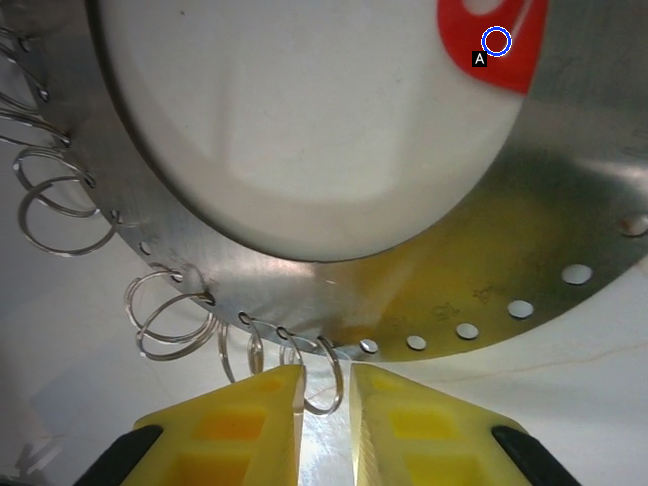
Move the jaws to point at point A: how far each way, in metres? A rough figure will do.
0.02 m right and 0.07 m up should do it.
